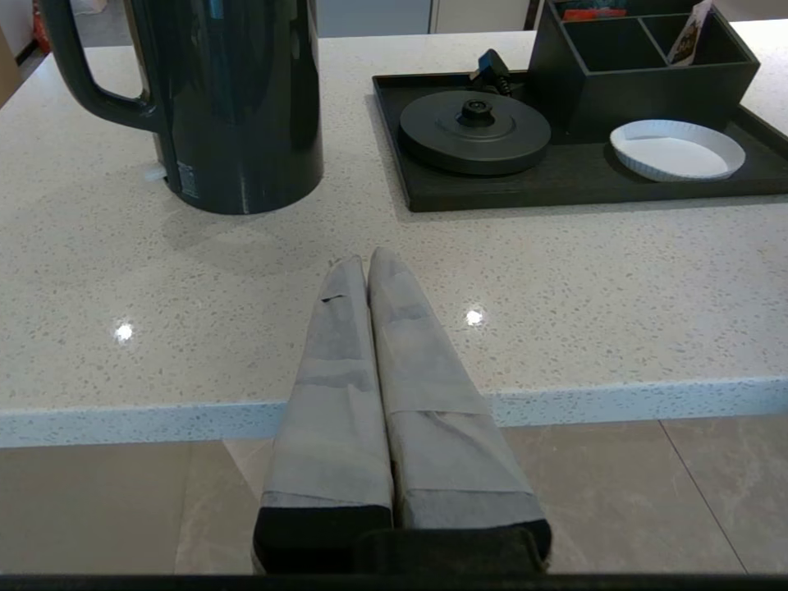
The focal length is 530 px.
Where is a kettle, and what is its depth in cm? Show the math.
Position in the image: (234, 98)
Endpoints: (83, 107), (320, 107)
Span in the image = 320 - 83 = 237 px
Physical span ~ 17.0 cm
Depth = focal length * physical span / span in the image = 530 * 17.0 / 237 = 38.0 cm
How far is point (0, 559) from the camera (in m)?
0.492
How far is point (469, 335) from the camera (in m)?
0.344
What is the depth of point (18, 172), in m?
0.502
